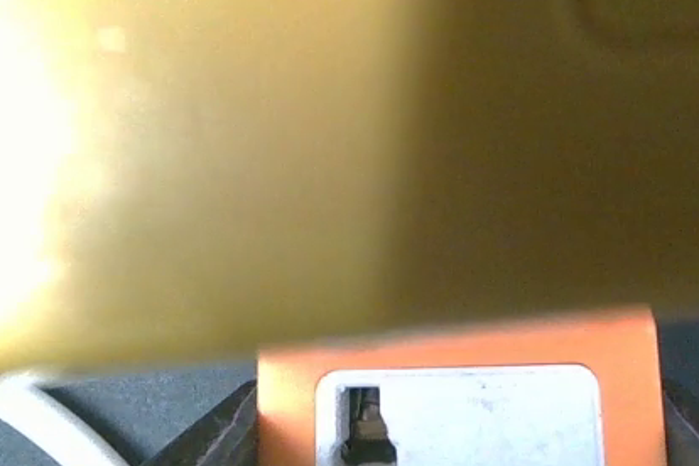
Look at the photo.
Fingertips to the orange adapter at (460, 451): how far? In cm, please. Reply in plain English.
The gap from the gripper tips to the orange adapter at (460, 451) is around 1.6 cm.
